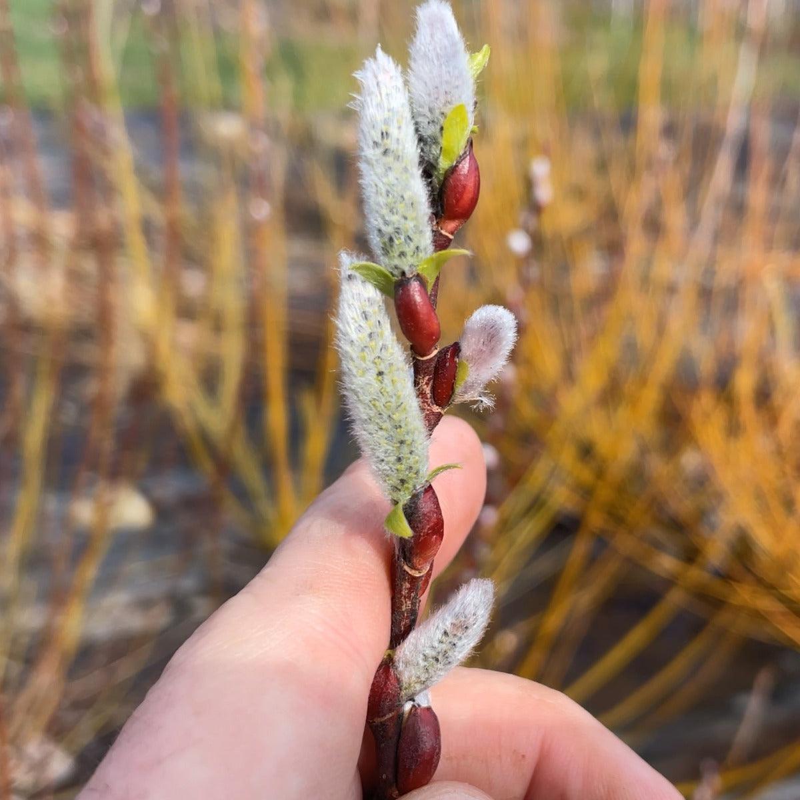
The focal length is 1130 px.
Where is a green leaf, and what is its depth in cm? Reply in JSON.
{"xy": [453, 139], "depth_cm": 18.0}
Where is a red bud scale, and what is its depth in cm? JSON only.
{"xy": [459, 193], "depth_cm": 18.3}
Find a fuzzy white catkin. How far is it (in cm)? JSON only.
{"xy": [379, 388], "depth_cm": 18.0}
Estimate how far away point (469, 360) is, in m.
0.189
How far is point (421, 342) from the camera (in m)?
0.185
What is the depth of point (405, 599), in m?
0.209
